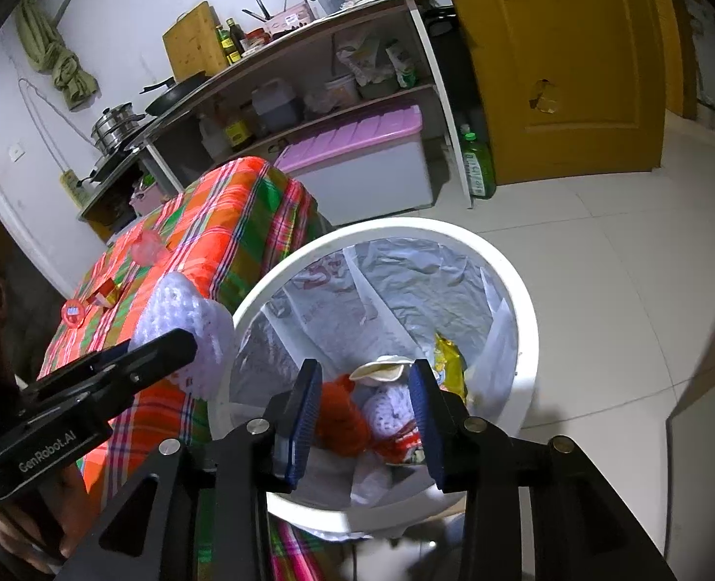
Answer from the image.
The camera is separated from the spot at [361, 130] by 90.4cm.
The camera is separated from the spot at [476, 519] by 4.4cm.
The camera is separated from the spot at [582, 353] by 52.5cm.
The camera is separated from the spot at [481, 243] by 20.3cm.
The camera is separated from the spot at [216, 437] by 17.8cm.
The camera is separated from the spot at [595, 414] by 43.2cm.
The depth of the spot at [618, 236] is 64.6cm.
